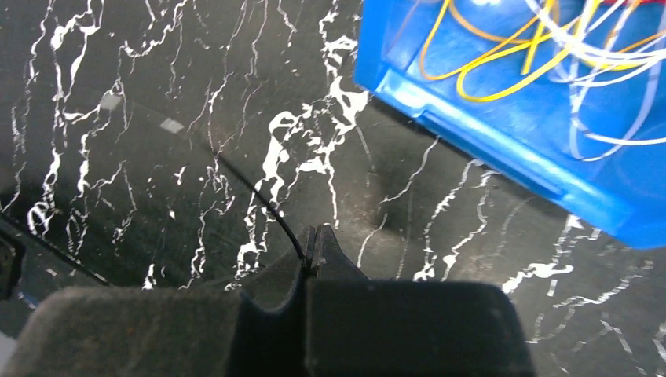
> Please report the distance between the lens and point x=458, y=86. (Unit: mm) Format: JSON
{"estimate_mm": 203}
> Based on this photo, what's the distance between point x=448, y=192 and point x=413, y=166, in mm? Format: JSON
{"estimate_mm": 28}
> From this vantage point, how far off is point x=448, y=192, in mm? Format: JSON
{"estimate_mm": 221}
> Tell me: point x=378, y=67 or point x=126, y=164, which is nearer the camera? Format: JSON
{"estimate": "point x=378, y=67"}
> What is the depth value of point x=159, y=125, in mm? Format: JSON
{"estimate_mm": 271}
> Range to point x=60, y=69, in mm? Format: JSON
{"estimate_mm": 289}
> Work out how far point x=413, y=166 is from the camera's viewpoint. (Unit: mm) Format: JSON
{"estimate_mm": 224}
